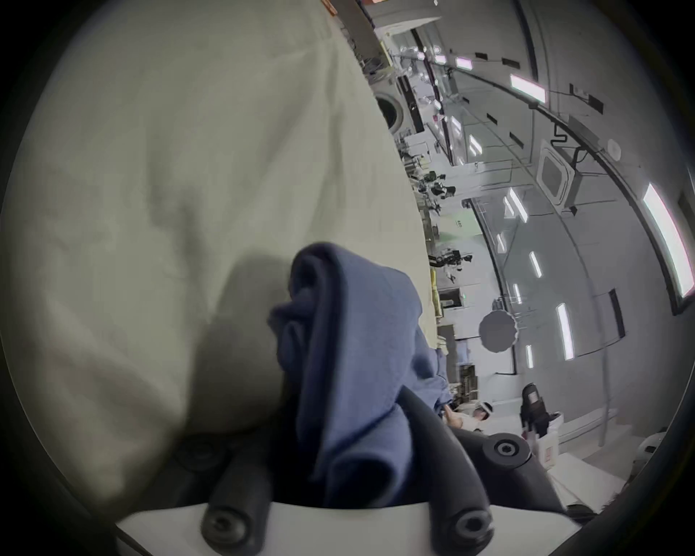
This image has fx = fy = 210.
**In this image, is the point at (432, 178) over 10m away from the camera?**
nope

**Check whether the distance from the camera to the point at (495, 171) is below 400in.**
yep

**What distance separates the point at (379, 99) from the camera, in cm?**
about 128.7cm

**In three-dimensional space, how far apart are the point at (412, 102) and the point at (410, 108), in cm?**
about 6.0cm

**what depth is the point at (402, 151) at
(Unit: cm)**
about 717.0cm

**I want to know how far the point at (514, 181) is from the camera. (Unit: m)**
about 5.437m

